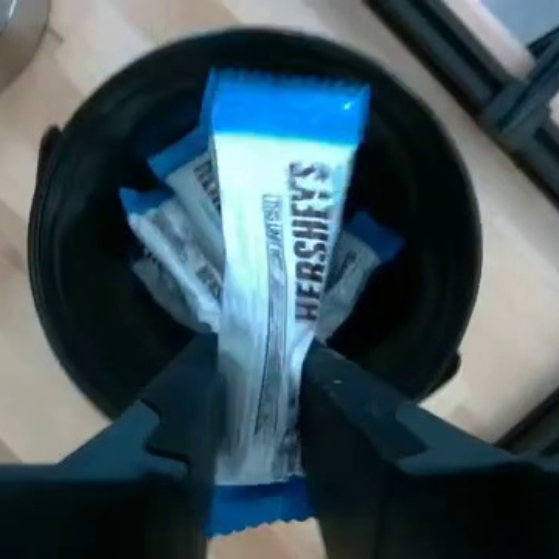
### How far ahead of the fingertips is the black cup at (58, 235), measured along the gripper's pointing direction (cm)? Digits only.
8.0

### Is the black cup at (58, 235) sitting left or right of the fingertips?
left

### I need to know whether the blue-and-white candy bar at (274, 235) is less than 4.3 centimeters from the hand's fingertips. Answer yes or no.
yes

